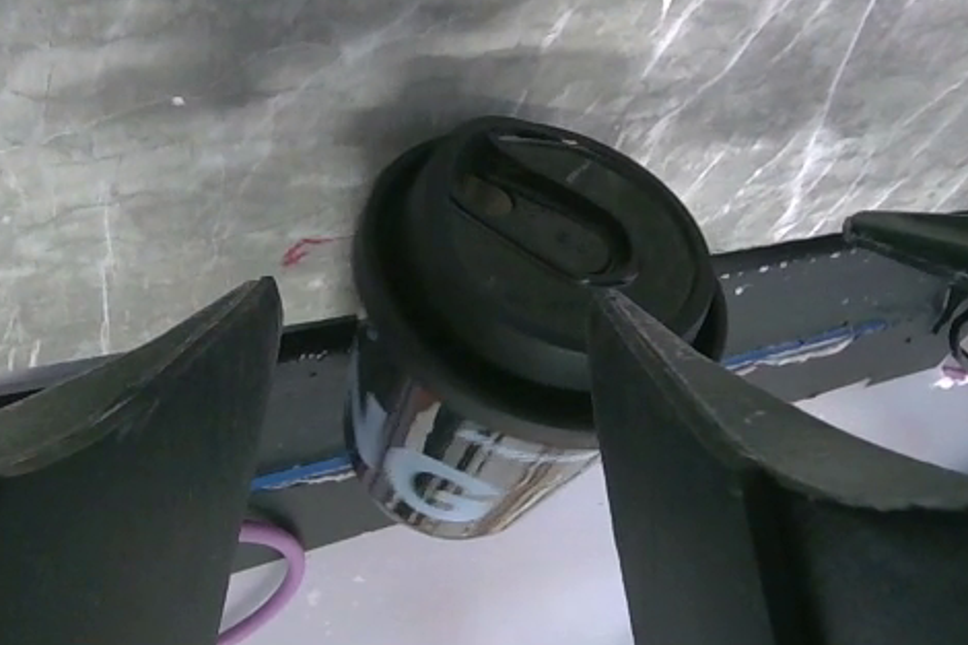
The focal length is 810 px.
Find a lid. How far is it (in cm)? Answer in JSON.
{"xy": [532, 217], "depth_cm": 18.8}
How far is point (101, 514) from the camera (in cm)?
7.9
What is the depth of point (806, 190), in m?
0.30
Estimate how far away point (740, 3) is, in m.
0.23
